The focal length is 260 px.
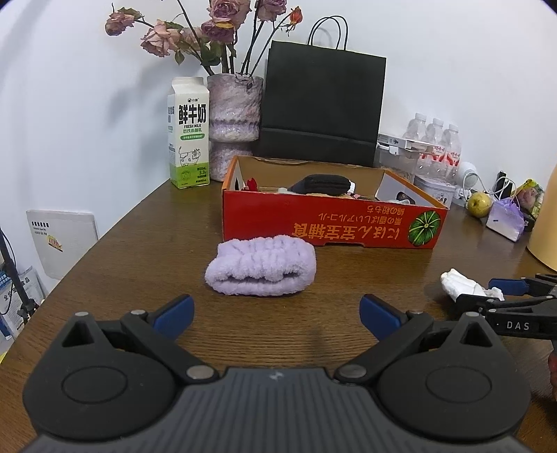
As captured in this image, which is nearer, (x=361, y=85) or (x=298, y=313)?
(x=298, y=313)

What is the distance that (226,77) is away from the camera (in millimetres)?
447

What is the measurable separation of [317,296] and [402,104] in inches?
23.57

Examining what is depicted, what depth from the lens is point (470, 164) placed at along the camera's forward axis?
1.937 feet

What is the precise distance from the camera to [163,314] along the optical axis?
0.104m

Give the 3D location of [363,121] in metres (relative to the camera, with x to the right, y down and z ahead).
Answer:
(0.183, -0.236, 0.498)

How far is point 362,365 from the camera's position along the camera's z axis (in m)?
0.063

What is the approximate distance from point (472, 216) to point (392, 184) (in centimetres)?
29.4

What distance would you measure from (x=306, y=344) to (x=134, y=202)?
2.305 ft

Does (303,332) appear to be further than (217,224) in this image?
No

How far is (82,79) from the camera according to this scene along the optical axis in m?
0.511

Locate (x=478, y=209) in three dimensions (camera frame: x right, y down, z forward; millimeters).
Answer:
(516, -58, 521)

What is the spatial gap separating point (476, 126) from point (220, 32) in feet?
2.480

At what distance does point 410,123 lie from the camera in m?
0.597

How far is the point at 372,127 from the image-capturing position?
0.501m

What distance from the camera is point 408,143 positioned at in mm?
487

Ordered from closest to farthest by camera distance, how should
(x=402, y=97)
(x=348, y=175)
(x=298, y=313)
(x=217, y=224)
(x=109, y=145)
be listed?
1. (x=298, y=313)
2. (x=217, y=224)
3. (x=348, y=175)
4. (x=402, y=97)
5. (x=109, y=145)

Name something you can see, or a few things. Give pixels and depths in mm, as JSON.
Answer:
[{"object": "folded lilac towel", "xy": [261, 270], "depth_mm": 223}]
